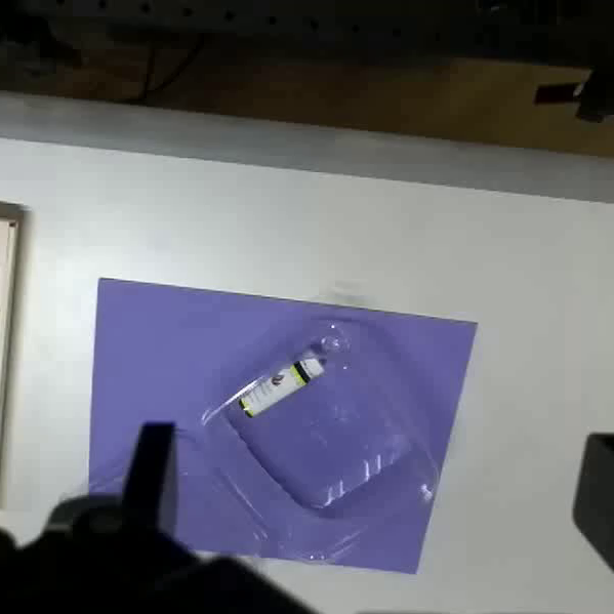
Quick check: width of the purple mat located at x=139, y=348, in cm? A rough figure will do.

33 centimeters

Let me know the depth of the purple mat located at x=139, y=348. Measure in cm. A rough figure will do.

66 centimeters

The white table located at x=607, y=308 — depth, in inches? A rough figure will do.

26 inches

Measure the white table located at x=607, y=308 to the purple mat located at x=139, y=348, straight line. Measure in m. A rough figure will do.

0.41 meters

